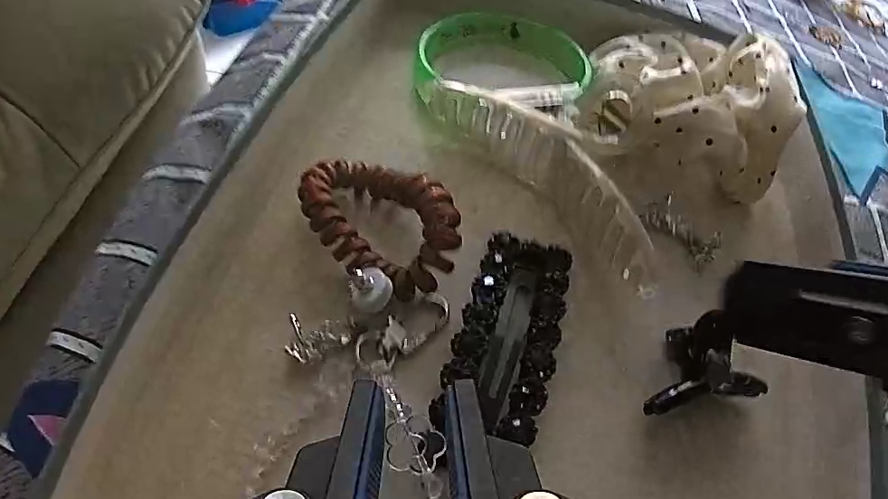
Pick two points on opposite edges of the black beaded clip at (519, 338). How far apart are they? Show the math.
True size ≈ 2.8 cm
Endpoints: (461, 319), (554, 350)
Size in the image = √((554 - 461)² + (350 - 319)²) = 98 px
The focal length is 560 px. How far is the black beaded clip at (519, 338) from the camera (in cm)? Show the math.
Distance = focal length · true size / size in the image = 560 · 2.8 / 98 = 16.0 cm
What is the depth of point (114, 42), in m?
0.385
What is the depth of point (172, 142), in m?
0.212
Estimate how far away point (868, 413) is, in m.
0.123
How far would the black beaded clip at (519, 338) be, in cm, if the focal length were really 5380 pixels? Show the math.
Distance = focal length · true size / size in the image = 5380 · 2.8 / 98 = 153.7 cm
